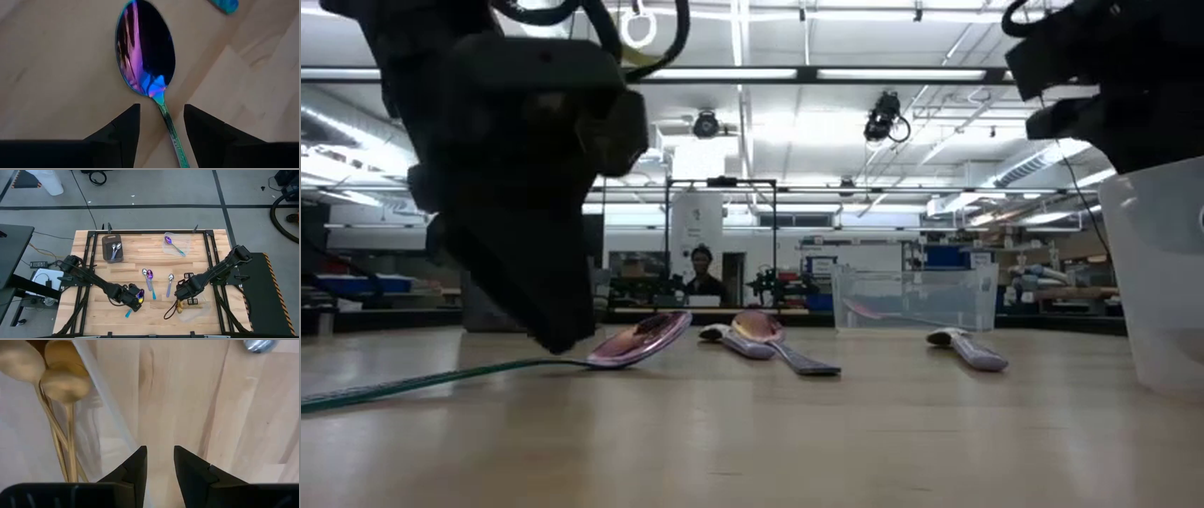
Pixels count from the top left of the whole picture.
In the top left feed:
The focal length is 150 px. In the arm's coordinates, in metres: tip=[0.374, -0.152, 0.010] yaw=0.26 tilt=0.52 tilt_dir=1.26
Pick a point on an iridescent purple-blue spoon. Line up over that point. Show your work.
Iridescent purple-blue spoon: at (145, 47)
Spot straight below the gripper: (157, 109)
Gap right in the picture ~ -0.014 m
Gap up in the picture ~ 0.048 m
Picture right, in the arm's axes = (cos(yaw), sin(yaw)) = (cos(0.26), sin(0.26)) = (0.966, 0.257)
Picture up, in the arm's axes = (-sin(yaw), cos(yaw)) = (-0.257, 0.966)
Move = gap right * picture right + gap up * picture up = -0.014 * (0.966, 0.257) + 0.048 * (-0.257, 0.966) = (-0.026, 0.043) m
Goal = tip + move = (0.374, -0.152) + (-0.026, 0.043) = (0.348, -0.109) m
Distance to move = sqrt((-0.026)**2 + 0.043**2) = 0.050 m
Already lined up (within 0.02 m)? 0.050 >= 0.02, so no
